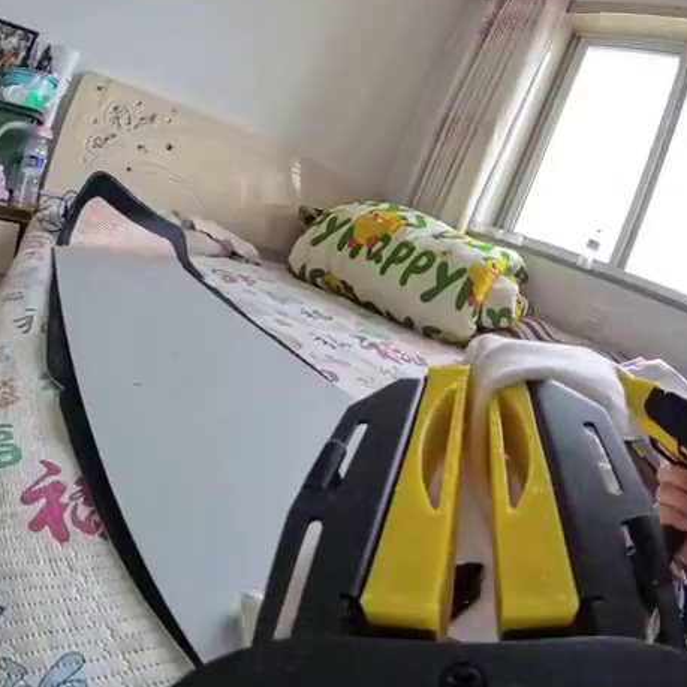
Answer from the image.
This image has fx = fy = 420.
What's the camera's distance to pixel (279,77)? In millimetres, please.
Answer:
2169 millimetres
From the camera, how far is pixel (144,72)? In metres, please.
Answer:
1.770 metres
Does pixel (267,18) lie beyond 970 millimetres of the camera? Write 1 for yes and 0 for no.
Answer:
1
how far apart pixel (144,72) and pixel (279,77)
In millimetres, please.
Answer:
762 millimetres
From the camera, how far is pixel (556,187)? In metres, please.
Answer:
2.167 metres
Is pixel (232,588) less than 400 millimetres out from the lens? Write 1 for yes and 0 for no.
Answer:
1
